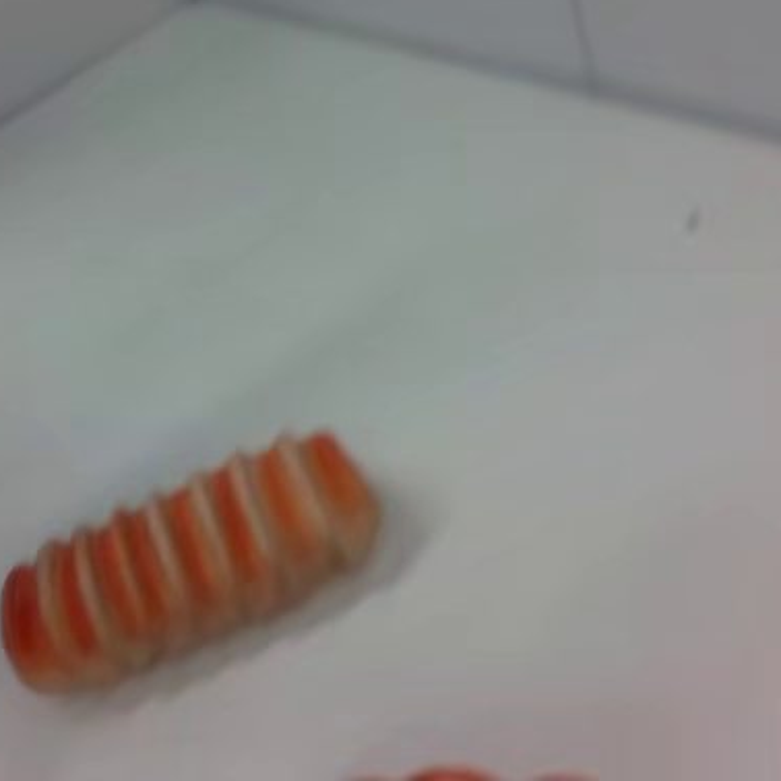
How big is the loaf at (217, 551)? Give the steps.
Physical size ≈ 16.0 cm
Opposite edges: (7, 652), (364, 482)
Size in pixels = √((364 − 7)² + (652 − 482)²) = 395 px
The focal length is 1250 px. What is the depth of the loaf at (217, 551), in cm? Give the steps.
Distance = focal length × physical size ÷ size in pixels = 1250 × 16.0 ÷ 395 = 50.6 cm
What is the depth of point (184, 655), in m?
0.518
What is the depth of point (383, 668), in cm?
47.3
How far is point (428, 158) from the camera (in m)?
0.733
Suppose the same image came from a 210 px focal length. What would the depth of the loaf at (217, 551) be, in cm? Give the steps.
Distance = focal length × physical size ÷ size in pixels = 210 × 16.0 ÷ 395 = 8.5 cm
